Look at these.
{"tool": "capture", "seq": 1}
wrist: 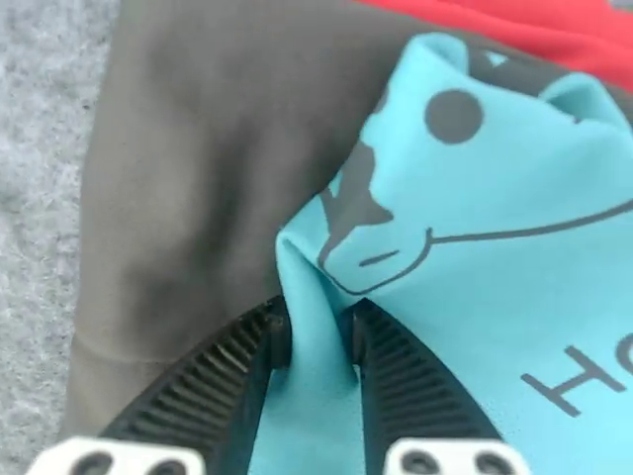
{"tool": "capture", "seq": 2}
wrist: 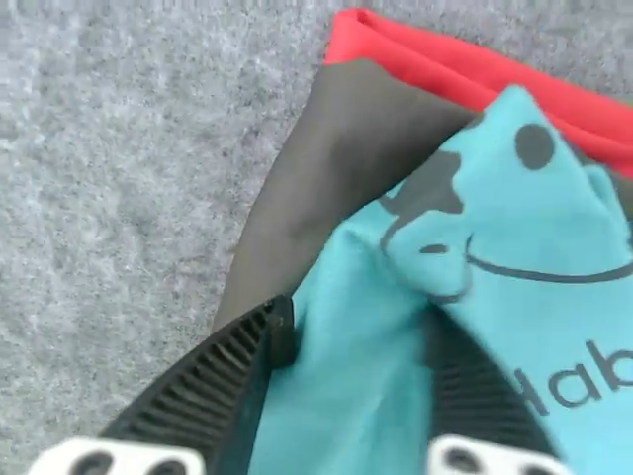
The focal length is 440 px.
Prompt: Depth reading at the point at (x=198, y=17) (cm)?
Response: 15.9 cm

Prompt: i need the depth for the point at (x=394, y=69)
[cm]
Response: 15.4 cm

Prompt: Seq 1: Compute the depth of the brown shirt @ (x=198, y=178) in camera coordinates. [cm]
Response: 13.4 cm

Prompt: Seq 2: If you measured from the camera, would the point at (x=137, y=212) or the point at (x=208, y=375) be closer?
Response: the point at (x=208, y=375)

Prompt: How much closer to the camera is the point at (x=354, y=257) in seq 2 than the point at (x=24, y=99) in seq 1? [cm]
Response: 2.4 cm

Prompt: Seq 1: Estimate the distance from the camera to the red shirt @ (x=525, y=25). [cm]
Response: 13.9 cm

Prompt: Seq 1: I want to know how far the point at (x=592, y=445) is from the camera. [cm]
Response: 14.2 cm

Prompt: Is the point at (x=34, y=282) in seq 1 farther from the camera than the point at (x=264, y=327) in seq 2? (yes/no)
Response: yes

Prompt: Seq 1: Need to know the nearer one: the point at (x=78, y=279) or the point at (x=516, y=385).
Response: the point at (x=516, y=385)

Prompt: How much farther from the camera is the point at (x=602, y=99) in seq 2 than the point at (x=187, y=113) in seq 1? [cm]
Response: 3.9 cm

